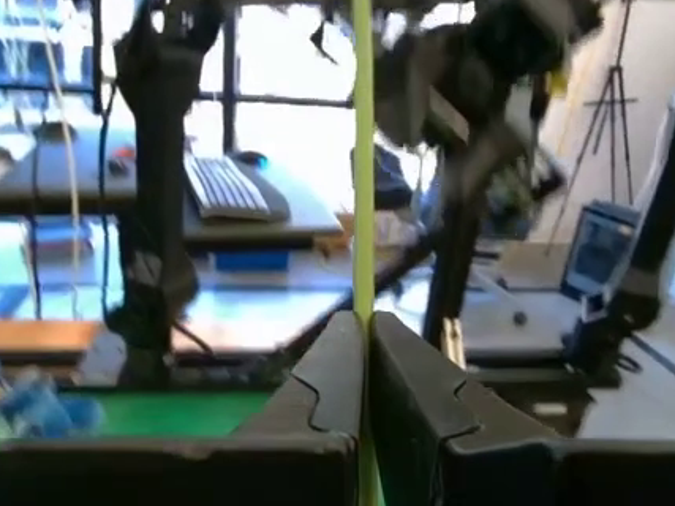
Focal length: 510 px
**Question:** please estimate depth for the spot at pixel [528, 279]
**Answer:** 3.13 m.

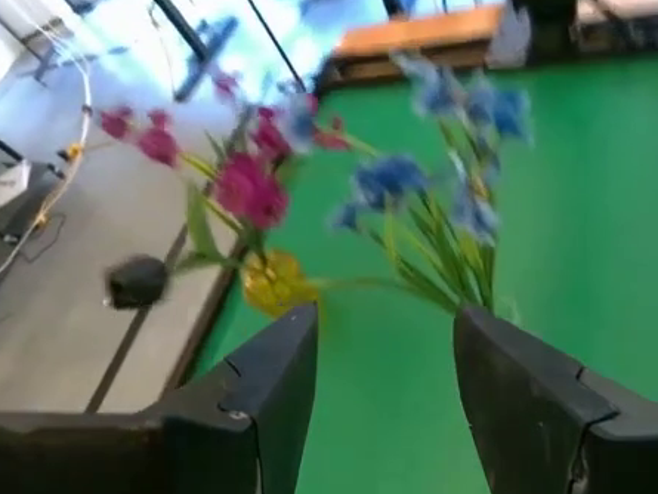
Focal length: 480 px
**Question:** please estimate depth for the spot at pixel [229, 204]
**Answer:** 0.36 m.

